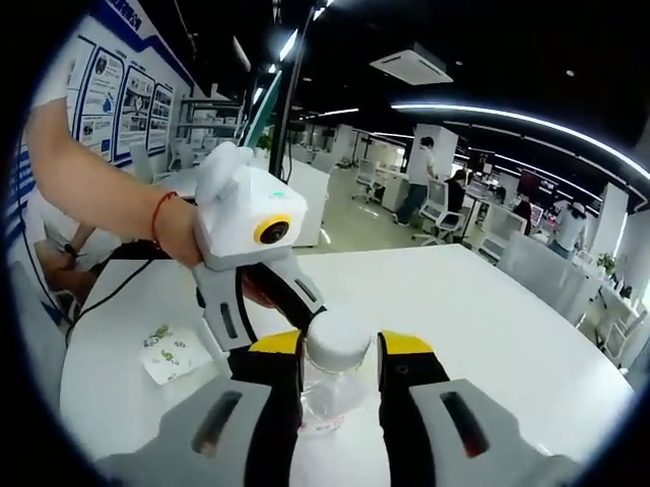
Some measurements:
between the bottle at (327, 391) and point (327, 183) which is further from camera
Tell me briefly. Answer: That's point (327, 183).
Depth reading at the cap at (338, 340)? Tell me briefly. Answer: Estimated at 92 mm.
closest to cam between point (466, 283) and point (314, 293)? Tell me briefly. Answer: Should be point (314, 293).
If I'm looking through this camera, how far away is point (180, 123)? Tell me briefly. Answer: Around 3187 mm.
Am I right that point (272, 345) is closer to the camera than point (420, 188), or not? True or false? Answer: true
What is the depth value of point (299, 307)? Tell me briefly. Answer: I'd estimate 182 mm.
